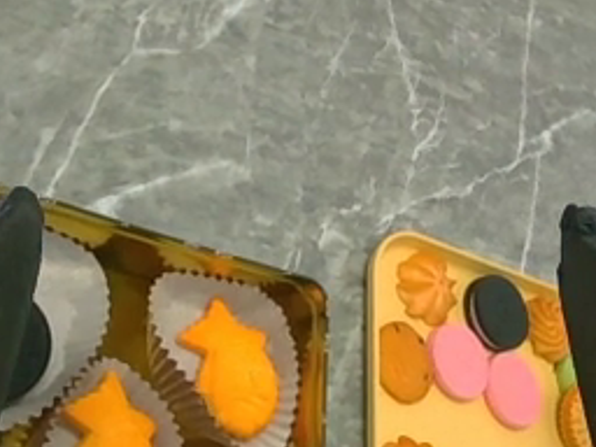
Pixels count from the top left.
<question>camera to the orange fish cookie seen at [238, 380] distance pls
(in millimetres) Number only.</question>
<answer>411</answer>
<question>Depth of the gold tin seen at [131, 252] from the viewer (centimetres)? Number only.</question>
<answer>40.5</answer>
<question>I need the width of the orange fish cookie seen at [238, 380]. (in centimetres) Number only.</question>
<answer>3.4</answer>
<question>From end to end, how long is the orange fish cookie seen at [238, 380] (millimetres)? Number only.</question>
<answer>61</answer>
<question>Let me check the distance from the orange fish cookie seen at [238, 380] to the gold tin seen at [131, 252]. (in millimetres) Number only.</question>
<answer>76</answer>
